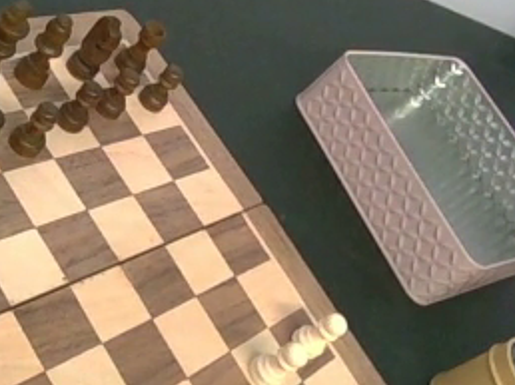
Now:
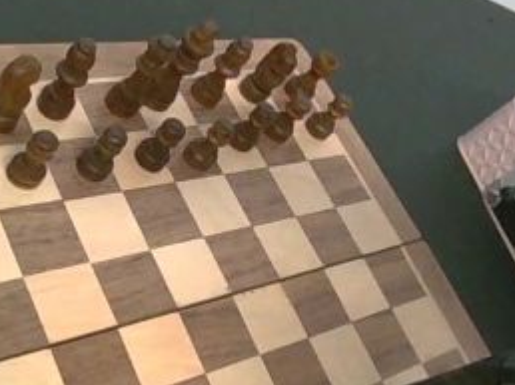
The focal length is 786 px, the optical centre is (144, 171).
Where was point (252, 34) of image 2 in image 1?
[73, 9]
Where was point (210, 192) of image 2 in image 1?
[40, 179]
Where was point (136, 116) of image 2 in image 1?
out of view
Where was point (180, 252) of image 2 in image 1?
[11, 246]
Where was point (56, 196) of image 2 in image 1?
out of view
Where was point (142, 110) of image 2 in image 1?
out of view
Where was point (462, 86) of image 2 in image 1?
[298, 43]
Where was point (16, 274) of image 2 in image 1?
out of view
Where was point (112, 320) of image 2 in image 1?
out of view
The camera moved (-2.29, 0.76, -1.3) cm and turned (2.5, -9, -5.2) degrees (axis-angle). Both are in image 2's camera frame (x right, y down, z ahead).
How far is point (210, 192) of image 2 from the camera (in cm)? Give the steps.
Match in image 1: (40, 179)
Lens distortion: small
Corrected for the turn = (40, 179) rotated by (-2.5, 9, 5.2) degrees = (162, 209)
Disparity in x = 162 − 210 = -48 px
Pixels from centre = 162 − 144 = 18 px
Depth = (focal length × move right − pixels from centre × move ahead) ÷ disparity = (786 × (-2.29) − 18 × (-1.3)) ÷ (-48) = (-1799.94 − (-23.4)) ÷ (-48) = -1776.54 ÷ (-48) = 37.0 cm
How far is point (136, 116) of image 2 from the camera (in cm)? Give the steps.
Match in image 1: out of view, so can't triangulate
Estimated depth ≈ 37.8 cm
